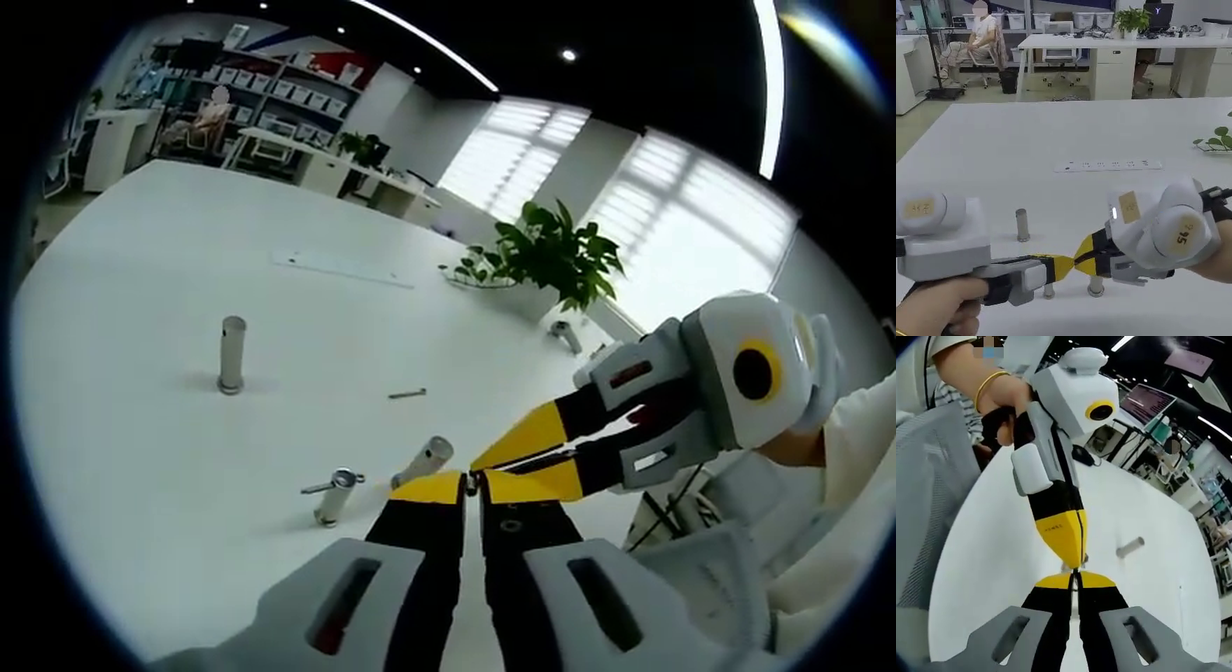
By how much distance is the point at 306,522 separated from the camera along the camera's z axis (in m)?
0.15

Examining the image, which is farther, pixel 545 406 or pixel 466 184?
pixel 466 184

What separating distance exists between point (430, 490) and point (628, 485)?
0.09 meters

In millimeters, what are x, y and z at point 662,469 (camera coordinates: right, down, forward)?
(96, 63, 113)

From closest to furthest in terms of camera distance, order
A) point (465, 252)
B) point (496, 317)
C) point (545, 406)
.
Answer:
point (545, 406) < point (496, 317) < point (465, 252)

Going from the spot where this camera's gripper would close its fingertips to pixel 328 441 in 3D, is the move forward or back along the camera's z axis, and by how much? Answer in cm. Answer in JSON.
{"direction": "forward", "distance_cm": 9.8}

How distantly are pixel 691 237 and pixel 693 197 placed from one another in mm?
393

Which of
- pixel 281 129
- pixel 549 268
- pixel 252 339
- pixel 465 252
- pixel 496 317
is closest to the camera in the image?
pixel 252 339

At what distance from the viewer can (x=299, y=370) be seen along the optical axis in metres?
0.25

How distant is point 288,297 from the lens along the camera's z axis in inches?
12.87

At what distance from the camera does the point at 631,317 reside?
217.3 cm

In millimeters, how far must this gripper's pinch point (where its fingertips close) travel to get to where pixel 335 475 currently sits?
77

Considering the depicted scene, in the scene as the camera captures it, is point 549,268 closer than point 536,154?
Yes

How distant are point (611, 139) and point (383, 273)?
9.941 feet

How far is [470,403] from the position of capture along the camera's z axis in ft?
1.23

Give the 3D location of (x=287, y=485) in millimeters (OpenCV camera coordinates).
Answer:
(-126, 100, 161)

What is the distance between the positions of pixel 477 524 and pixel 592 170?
10.184 ft

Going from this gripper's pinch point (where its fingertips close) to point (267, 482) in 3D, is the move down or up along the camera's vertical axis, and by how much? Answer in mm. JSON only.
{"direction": "down", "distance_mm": 38}

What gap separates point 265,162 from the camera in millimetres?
2568

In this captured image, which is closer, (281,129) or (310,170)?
(310,170)

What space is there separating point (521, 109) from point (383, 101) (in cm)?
239.9

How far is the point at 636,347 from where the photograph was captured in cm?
13.1

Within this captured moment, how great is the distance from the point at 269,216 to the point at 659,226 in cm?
266.4

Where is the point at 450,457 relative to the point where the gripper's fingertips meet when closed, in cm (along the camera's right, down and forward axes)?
(-1.6, 2.0, 7.7)

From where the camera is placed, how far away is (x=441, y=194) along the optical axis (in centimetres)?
383.4

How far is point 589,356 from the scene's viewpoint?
98.3 cm

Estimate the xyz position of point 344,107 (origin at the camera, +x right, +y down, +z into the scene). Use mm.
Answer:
(-1981, -3778, 3338)
